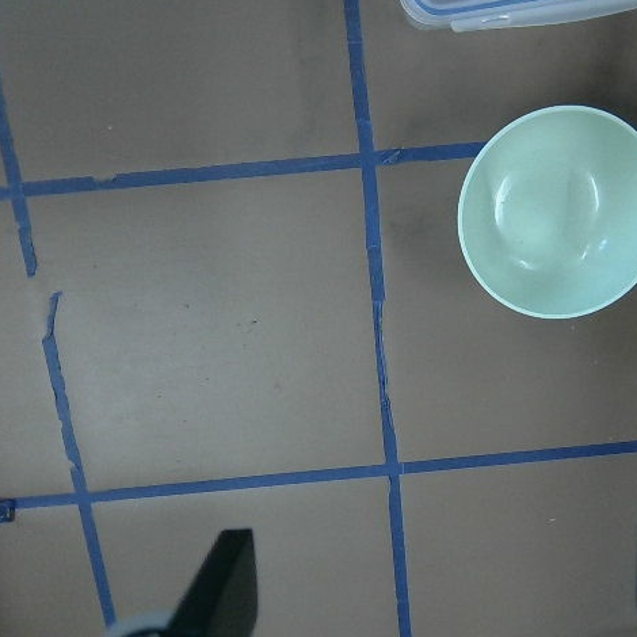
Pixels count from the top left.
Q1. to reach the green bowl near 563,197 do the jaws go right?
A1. yes

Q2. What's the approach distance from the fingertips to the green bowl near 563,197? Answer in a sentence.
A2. The forward offset of the green bowl near 563,197 from the gripper's fingertips along the tool axis is 30.5 centimetres.

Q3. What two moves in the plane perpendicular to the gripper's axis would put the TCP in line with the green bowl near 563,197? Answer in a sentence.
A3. The sideways and vertical offset from the gripper's axis to the green bowl near 563,197 is 10.7 centimetres right and 10.7 centimetres up.

